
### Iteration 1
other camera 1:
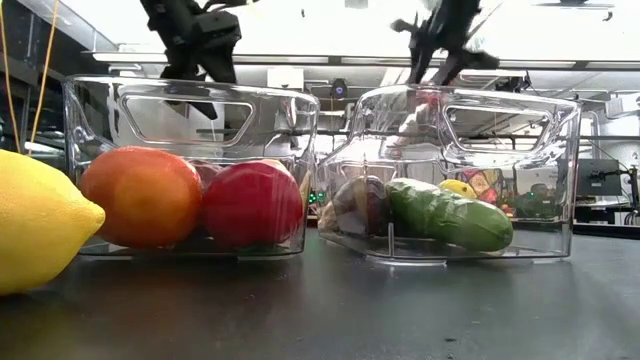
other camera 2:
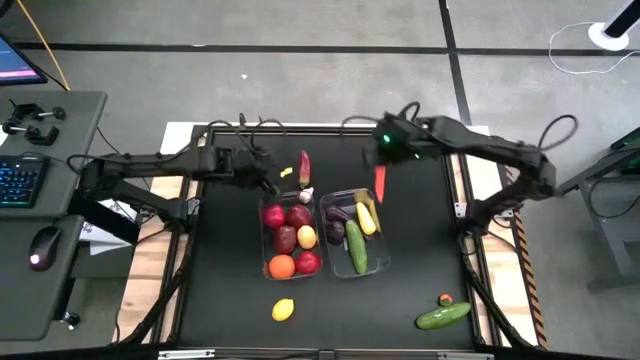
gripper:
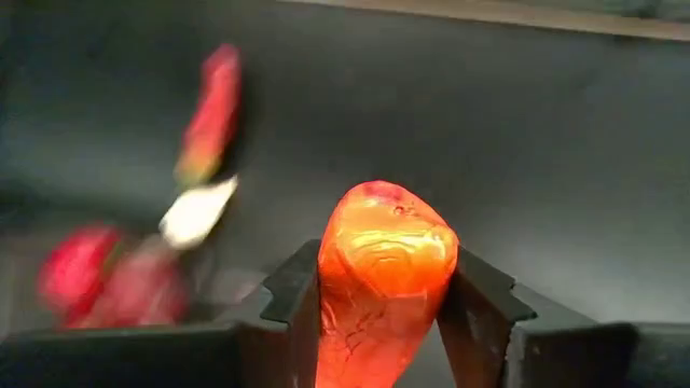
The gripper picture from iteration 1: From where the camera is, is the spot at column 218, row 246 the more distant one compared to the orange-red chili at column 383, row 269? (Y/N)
Y
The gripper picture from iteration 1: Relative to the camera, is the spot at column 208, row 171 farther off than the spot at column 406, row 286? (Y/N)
Y

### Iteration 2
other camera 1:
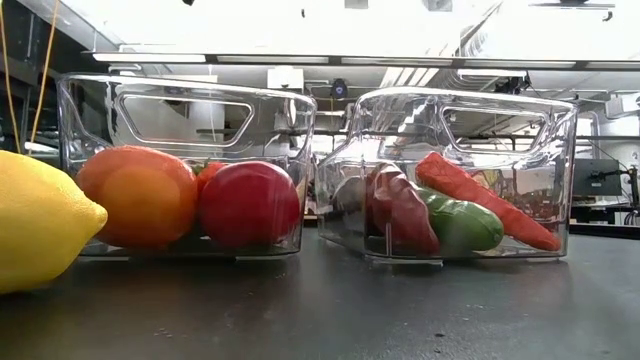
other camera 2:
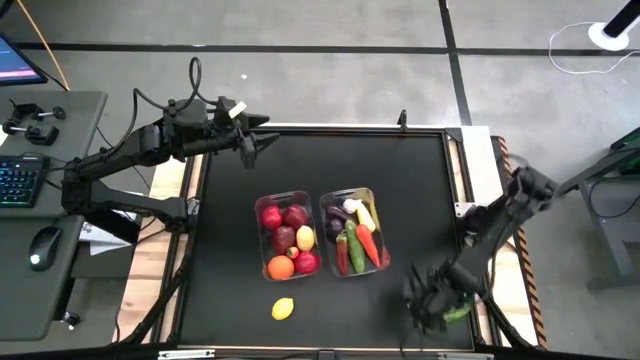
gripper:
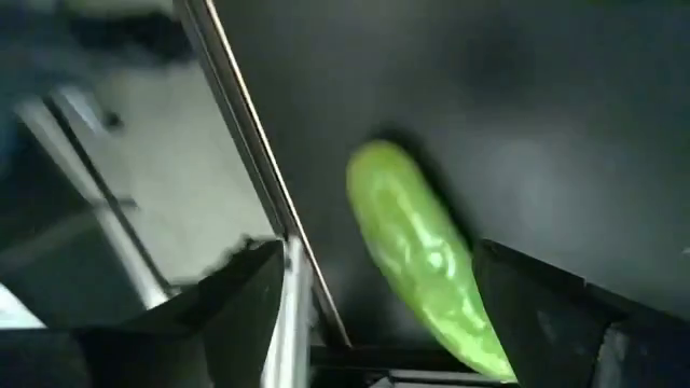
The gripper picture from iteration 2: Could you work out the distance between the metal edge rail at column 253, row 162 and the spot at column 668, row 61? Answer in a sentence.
It's about 22.7 cm.
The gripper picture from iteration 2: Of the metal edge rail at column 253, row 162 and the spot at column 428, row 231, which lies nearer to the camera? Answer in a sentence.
That's the spot at column 428, row 231.
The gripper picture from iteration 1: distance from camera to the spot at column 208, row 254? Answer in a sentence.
That's 36.9 cm.
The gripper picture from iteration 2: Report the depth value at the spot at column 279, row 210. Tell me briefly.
Looks like 25.6 cm.
